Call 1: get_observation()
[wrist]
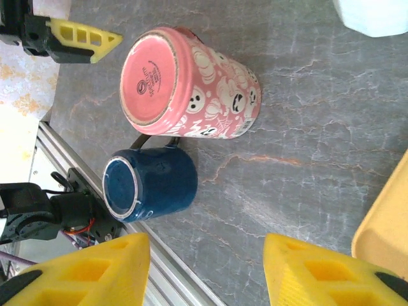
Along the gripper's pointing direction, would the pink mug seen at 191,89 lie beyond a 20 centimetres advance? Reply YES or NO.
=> NO.
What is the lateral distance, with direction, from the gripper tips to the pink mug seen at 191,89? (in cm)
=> left: 1.1
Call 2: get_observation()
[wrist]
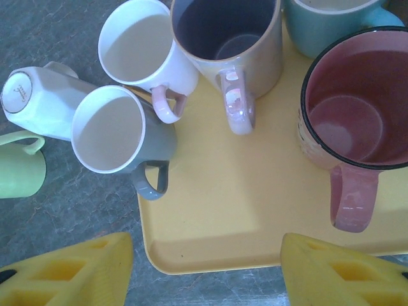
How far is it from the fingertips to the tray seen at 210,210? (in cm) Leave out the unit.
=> 20.2
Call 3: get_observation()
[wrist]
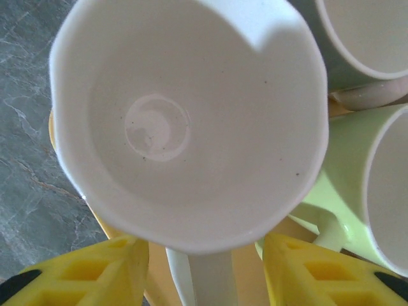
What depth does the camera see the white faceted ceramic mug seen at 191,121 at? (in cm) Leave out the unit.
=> 12.6
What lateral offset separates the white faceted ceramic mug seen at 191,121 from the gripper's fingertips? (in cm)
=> left: 0.8
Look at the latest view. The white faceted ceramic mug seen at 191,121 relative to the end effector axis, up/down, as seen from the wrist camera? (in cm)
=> up: 3.1
